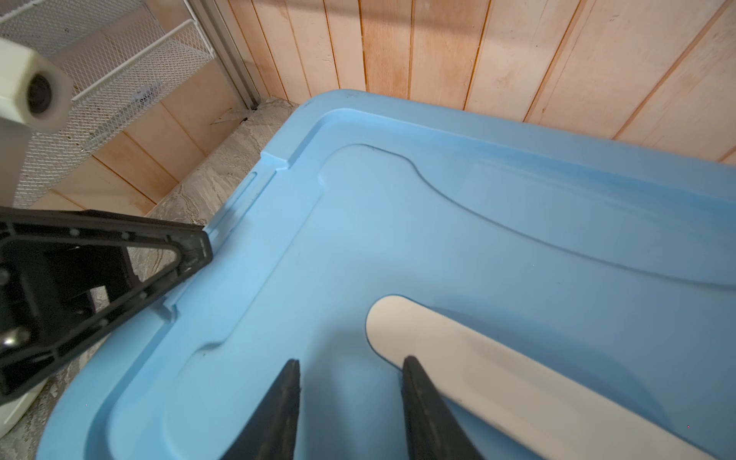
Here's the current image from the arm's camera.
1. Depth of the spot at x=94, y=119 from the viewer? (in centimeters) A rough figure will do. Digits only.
29
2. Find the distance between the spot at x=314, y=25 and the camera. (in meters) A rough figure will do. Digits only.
0.34
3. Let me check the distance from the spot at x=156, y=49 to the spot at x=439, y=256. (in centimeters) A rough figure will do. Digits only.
38
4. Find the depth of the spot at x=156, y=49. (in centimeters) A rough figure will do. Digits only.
29
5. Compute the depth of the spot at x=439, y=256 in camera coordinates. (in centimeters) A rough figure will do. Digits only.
11
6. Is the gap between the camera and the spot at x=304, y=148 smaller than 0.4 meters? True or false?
true
